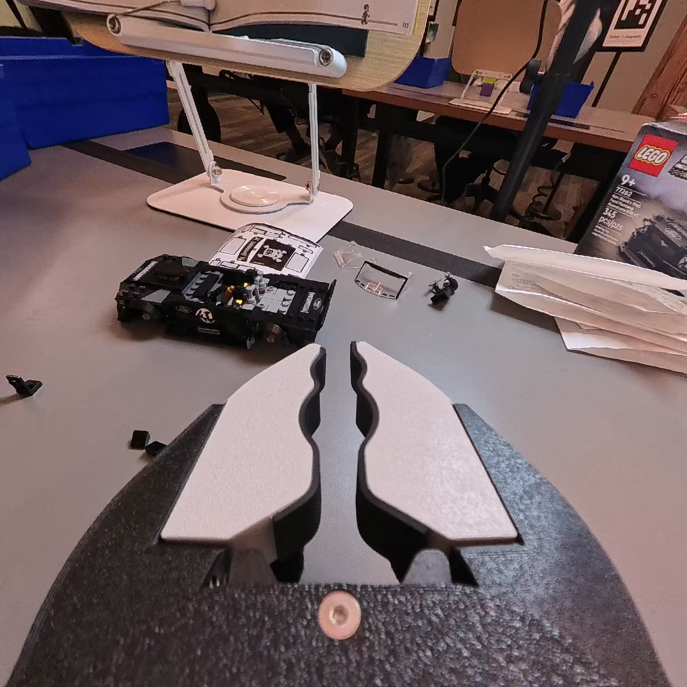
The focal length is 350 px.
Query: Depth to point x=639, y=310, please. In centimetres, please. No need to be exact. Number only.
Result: 30
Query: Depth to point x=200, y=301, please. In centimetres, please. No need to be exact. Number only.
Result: 26
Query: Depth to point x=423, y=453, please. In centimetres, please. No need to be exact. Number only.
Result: 8
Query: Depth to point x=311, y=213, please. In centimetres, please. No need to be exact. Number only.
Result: 46
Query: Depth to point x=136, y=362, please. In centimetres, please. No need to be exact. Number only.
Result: 24
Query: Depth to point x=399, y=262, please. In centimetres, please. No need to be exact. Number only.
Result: 40
